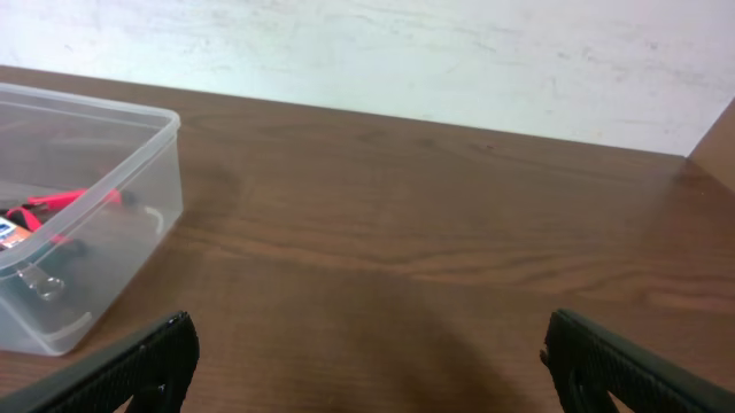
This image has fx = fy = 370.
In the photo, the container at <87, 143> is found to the left of the gripper.
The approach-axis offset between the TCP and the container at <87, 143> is 25 centimetres.
